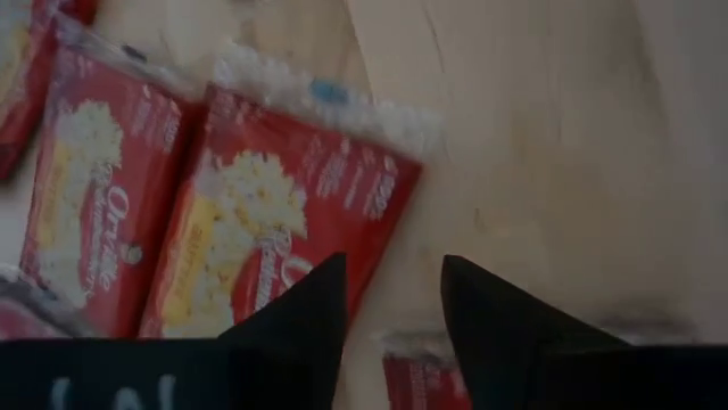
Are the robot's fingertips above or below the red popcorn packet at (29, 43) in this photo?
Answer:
below
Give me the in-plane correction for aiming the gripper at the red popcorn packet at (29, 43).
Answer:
20.6 cm to the left / 7.3 cm up
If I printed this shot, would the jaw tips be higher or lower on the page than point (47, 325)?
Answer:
higher
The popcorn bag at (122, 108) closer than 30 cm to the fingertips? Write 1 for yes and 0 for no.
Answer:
1
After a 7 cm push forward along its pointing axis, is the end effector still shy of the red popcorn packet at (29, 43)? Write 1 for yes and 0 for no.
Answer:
1
